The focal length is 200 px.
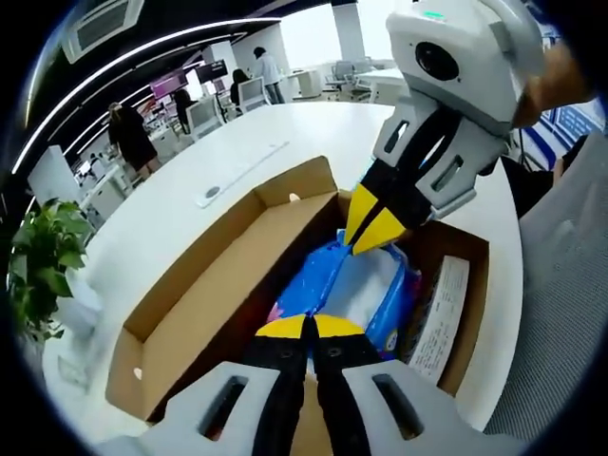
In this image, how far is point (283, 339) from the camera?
77 millimetres

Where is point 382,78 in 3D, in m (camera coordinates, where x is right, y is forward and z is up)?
(0.751, 1.603, 1.565)

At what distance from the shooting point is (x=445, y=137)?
0.329ft

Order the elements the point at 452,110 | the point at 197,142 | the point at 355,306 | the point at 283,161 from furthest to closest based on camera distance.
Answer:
the point at 197,142, the point at 283,161, the point at 355,306, the point at 452,110

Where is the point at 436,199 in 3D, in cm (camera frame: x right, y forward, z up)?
(7.2, 9.9, 1.5)

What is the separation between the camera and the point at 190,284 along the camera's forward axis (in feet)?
0.751

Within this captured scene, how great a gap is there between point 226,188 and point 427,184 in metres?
0.407

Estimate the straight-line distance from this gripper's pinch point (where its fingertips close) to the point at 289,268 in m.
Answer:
0.042

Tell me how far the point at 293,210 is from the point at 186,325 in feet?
0.549

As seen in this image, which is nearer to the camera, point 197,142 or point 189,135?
point 197,142

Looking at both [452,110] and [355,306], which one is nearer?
[452,110]

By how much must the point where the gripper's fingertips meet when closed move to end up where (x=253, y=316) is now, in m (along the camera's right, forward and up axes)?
(-0.042, 0.014, -0.019)

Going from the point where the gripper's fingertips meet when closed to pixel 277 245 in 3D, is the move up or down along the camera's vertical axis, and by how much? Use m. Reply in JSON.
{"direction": "up", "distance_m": 0.034}

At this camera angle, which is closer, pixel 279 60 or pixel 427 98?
pixel 427 98

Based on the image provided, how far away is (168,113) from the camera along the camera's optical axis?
2220mm

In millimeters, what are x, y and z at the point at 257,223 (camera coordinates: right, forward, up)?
(-74, 274, 4)

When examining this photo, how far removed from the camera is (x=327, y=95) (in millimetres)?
3990

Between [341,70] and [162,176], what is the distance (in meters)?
4.472

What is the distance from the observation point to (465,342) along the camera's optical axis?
0.295 ft

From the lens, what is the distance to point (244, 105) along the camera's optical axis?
2.389 metres

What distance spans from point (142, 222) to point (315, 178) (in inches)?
20.69

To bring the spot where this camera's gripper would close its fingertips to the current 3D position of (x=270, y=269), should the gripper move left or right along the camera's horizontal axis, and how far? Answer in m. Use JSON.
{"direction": "left", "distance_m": 0.028}

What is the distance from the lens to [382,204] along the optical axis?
0.418ft

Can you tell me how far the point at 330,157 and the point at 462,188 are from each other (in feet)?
1.177

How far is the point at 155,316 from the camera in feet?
0.618

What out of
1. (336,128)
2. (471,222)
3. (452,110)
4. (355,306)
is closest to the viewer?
(452,110)

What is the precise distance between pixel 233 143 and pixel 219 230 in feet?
1.586
